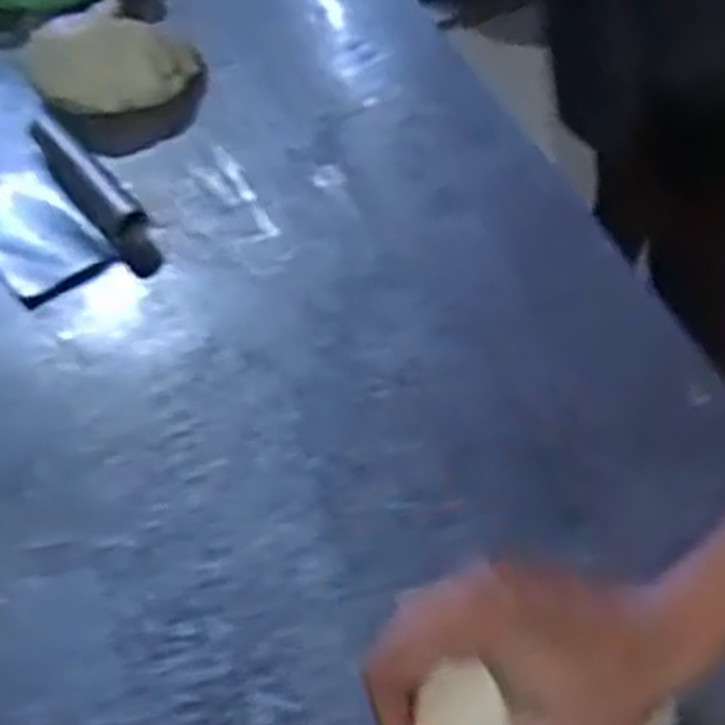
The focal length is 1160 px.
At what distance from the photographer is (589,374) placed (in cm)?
61.4

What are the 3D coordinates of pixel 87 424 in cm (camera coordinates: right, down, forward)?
(-14.7, 3.3, 62.2)

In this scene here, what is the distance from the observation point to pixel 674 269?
1418 mm

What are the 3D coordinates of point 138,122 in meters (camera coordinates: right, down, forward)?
(-0.155, -0.167, 0.800)

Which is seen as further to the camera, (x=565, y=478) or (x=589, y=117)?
(x=589, y=117)

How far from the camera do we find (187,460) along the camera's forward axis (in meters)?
0.601

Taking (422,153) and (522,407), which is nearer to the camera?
(522,407)

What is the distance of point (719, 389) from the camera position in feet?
1.933

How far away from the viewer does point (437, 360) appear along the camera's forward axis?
64.2 cm

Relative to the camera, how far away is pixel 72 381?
64.4cm

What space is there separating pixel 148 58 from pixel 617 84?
52.9cm

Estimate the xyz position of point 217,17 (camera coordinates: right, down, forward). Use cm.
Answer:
(-10.8, -25.6, 85.4)

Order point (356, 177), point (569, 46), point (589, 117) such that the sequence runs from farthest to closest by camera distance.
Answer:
point (589, 117) → point (569, 46) → point (356, 177)

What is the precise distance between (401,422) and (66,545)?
0.180 meters

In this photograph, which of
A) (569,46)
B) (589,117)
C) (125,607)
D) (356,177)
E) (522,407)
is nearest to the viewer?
(125,607)

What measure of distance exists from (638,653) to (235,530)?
219 millimetres

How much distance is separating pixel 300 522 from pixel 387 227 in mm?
223

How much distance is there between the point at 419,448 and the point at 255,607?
120 millimetres

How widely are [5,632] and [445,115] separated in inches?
17.53

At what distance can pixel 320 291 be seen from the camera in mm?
674

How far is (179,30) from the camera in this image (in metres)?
0.831

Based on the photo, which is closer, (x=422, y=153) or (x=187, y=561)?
(x=187, y=561)

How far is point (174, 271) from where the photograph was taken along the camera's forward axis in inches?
27.11
